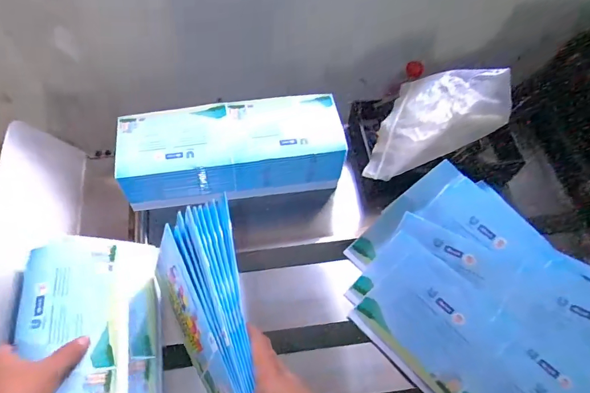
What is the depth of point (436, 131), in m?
0.529
